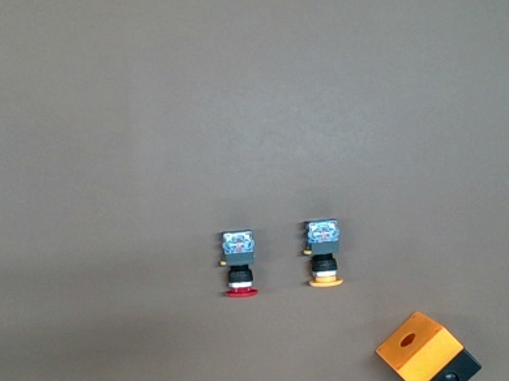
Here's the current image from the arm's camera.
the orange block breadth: 7.0 cm
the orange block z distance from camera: 55.4 cm
